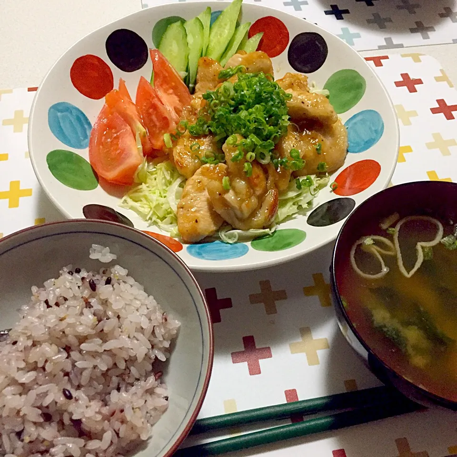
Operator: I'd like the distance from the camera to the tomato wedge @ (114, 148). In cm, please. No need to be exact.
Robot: 42
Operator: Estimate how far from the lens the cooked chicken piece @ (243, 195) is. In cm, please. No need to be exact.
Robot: 39
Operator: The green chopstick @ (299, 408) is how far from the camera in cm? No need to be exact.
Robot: 34
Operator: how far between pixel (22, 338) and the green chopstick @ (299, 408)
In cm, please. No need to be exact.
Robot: 15
